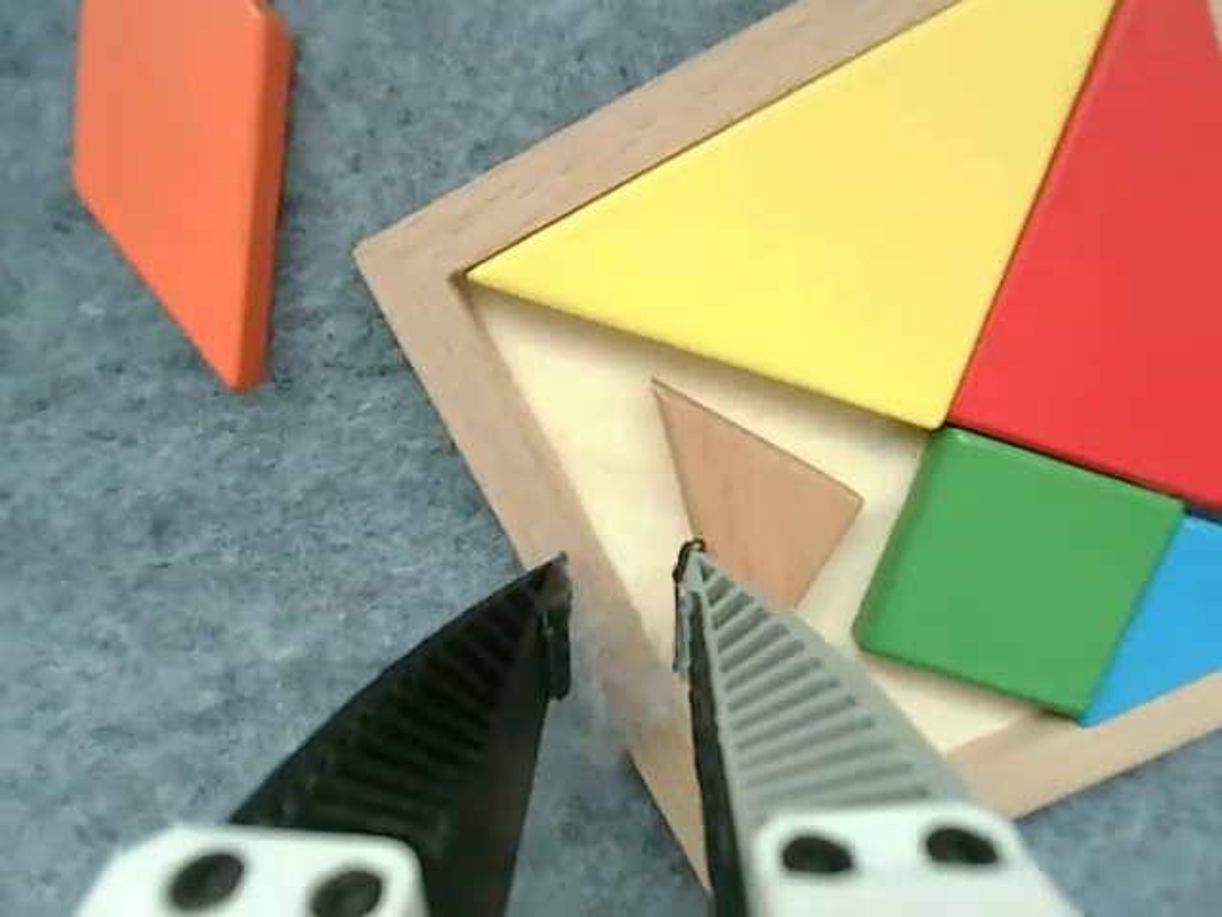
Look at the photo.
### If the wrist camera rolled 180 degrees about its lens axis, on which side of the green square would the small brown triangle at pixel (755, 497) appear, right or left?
Right

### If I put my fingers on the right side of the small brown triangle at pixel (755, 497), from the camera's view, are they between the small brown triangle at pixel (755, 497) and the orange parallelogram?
No

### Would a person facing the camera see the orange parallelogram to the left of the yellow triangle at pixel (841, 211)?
No

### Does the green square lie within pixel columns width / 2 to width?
Yes

